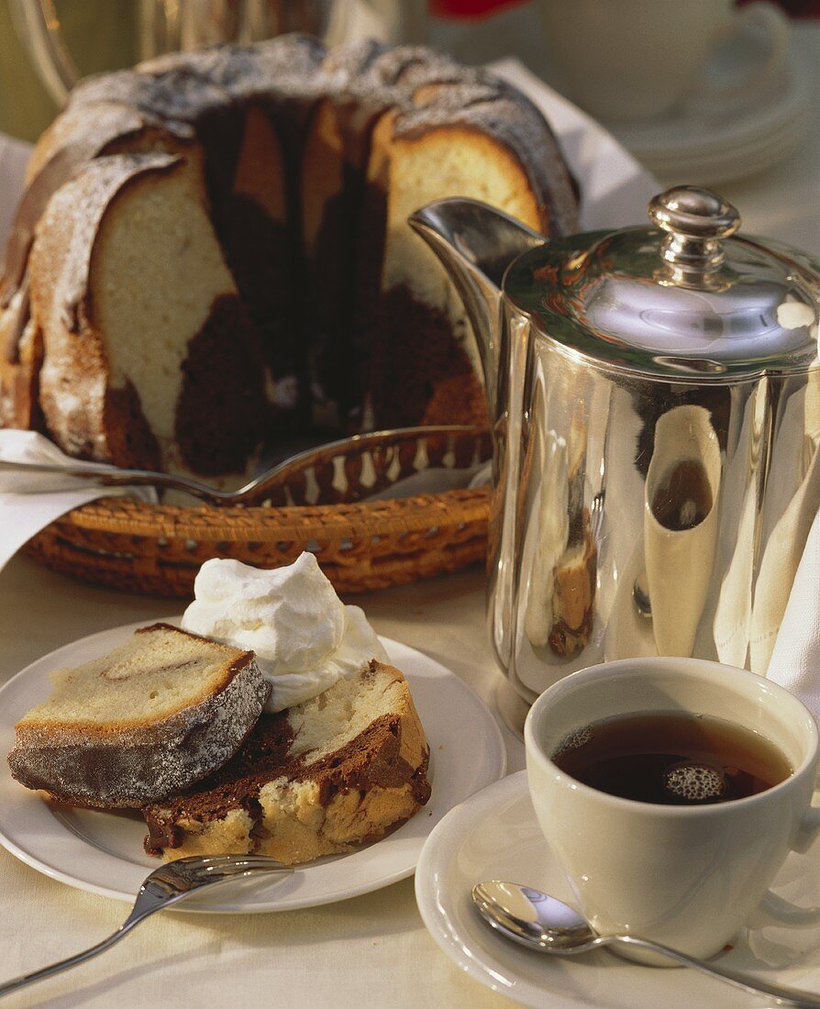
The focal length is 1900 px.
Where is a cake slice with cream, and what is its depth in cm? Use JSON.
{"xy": [304, 728], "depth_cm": 61.2}
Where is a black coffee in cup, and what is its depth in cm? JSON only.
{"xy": [673, 758], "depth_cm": 54.7}
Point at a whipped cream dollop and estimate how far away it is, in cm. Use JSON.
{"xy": [283, 626], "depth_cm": 61.7}
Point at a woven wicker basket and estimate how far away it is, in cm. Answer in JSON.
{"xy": [292, 525], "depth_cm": 69.3}
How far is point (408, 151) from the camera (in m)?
0.834
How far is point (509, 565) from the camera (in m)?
0.643
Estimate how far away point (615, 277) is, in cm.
60.4
